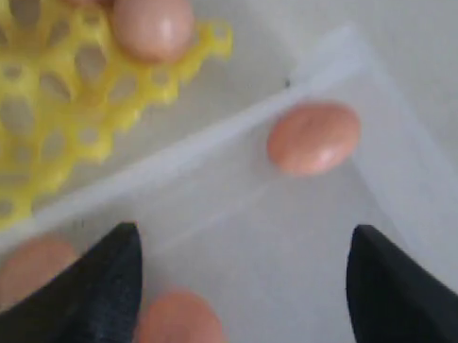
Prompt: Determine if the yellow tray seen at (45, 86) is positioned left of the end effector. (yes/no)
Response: yes

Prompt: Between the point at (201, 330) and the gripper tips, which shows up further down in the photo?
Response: the point at (201, 330)

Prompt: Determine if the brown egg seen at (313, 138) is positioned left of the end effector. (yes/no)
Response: no

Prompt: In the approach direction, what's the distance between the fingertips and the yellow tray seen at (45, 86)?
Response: 135 mm

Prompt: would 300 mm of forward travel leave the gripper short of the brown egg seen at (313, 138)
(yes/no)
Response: no

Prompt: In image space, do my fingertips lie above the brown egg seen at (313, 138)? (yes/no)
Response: no

